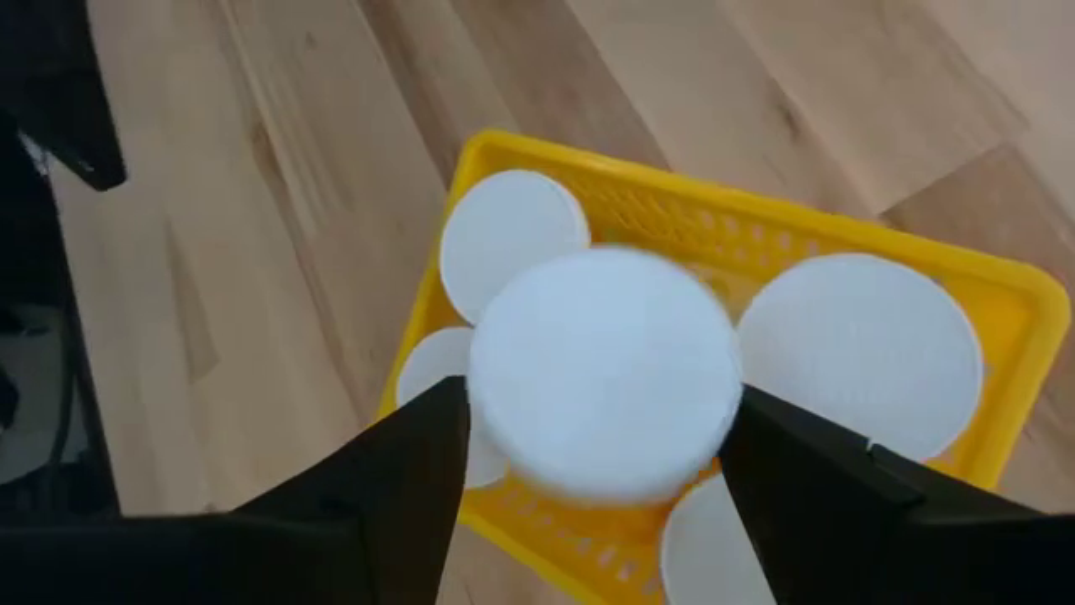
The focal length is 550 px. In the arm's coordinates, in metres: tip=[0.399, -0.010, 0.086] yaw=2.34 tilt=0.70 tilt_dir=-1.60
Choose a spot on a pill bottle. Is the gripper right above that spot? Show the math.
Pill bottle: at (605, 373)
Where the gripper would land: (600, 396)
Gap right in the picture ~ 0.010 m
Gap up in the picture ~ 0.004 m
Picture right, in the arm's axes = (cos(yaw), sin(yaw)) = (cos(2.34), sin(2.34)) = (-0.696, 0.718)
Picture up, in the arm's axes = (-sin(yaw), cos(yaw)) = (-0.718, -0.696)
Move = gap right * picture right + gap up * picture up = 0.010 * (-0.696, 0.718) + 0.004 * (-0.718, -0.696) = (-0.010, 0.004) m
New position = tip + move = (0.399, -0.010) + (-0.010, 0.004) = (0.389, -0.006) m
Distance to move = sqrt((-0.010)**2 + 0.004**2) = 0.011 m
Lined up (within 0.02 m)? 0.011 < 0.02, so yes
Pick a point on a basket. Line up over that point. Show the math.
Basket: at (1008, 303)
Where the gripper would land: (600, 396)
Gap right in the picture ~ 0.073 m
Gap up in the picture ~ 0.019 m
Picture right, in the arm's axes = (cos(yaw), sin(yaw)) = (cos(2.34), sin(2.34)) = (-0.696, 0.718)
Picture up, in the arm's axes = (-sin(yaw), cos(yaw)) = (-0.718, -0.696)
Move = gap right * picture right + gap up * picture up = 0.073 * (-0.696, 0.718) + 0.019 * (-0.718, -0.696) = (-0.064, 0.039) m
New position = tip + move = (0.399, -0.010) + (-0.064, 0.039) = (0.335, 0.029) m
Distance to move = sqrt((-0.064)**2 + 0.039**2) = 0.075 m
Lined up already (within 0.02 m)? 0.075 >= 0.02, so no
